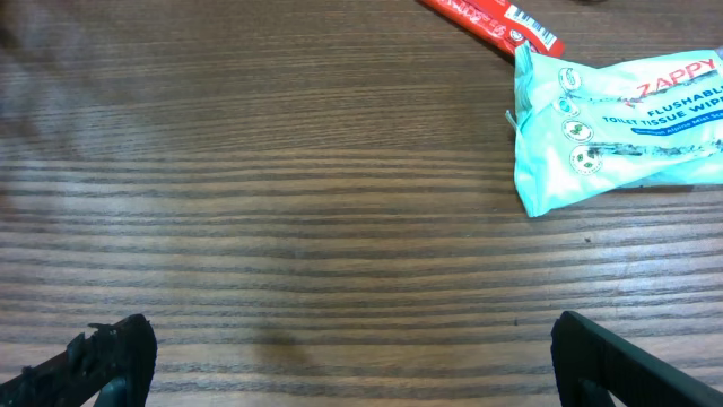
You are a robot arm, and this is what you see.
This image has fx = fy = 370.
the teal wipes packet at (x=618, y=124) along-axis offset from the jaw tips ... 10.2 cm
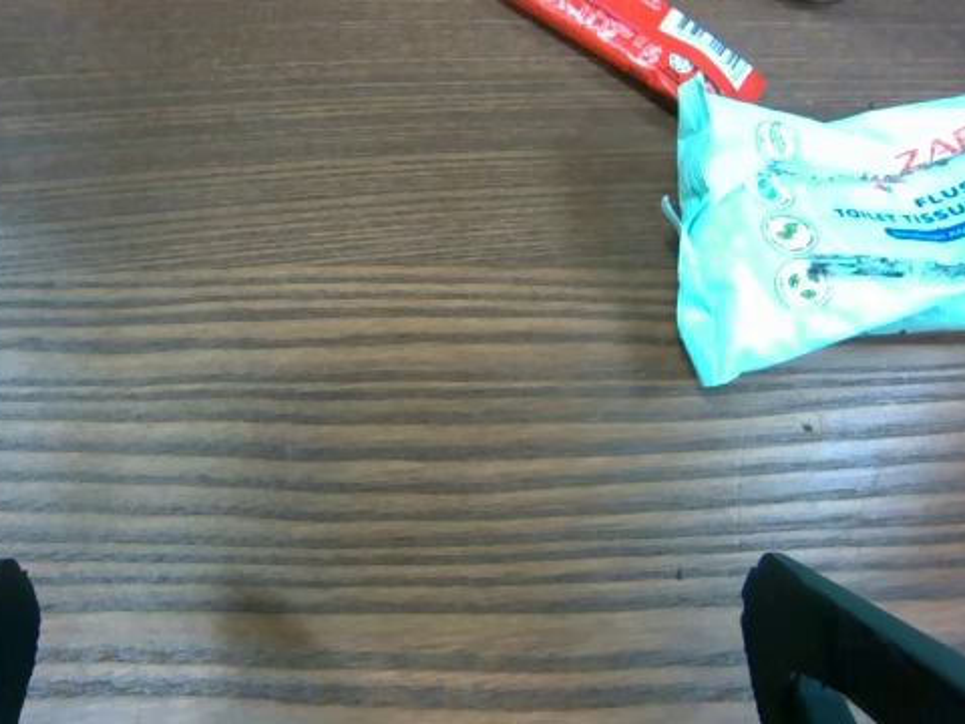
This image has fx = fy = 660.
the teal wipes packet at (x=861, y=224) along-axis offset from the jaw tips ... 10.1 cm
